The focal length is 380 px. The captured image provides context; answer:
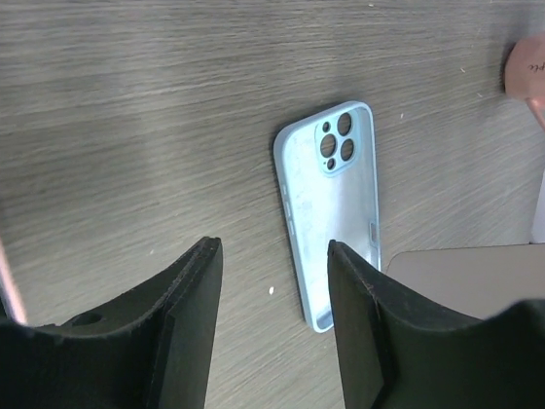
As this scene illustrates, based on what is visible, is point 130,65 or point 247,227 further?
point 247,227

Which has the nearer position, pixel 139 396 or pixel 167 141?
pixel 139 396

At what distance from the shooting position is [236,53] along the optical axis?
202mm

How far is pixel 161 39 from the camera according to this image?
6.94 inches

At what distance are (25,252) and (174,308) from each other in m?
0.120

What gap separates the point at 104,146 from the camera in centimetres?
17.4

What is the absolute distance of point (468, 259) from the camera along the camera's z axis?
252mm

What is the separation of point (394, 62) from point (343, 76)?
5.6cm

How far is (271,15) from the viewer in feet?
0.682

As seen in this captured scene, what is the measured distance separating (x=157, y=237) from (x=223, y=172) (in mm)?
50

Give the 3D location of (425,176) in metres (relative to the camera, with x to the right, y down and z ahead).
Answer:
(0.143, -0.026, 0.351)

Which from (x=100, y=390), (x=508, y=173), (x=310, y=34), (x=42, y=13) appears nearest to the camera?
(x=100, y=390)

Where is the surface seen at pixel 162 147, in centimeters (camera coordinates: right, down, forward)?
(-5.5, -2.8, 19.1)

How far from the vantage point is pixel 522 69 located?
372 mm

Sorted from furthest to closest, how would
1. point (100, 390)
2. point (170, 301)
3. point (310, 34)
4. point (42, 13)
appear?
point (310, 34) > point (42, 13) > point (170, 301) > point (100, 390)

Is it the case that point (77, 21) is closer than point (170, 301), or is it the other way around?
point (170, 301)

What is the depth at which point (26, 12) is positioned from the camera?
0.144 meters

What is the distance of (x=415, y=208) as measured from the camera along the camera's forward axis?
14.01 inches

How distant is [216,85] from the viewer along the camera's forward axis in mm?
200

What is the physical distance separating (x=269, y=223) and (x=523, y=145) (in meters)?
0.408

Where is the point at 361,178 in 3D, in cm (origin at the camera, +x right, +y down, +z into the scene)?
(6.9, -2.0, 29.3)

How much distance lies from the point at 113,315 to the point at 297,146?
179mm

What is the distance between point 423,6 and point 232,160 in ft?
0.653
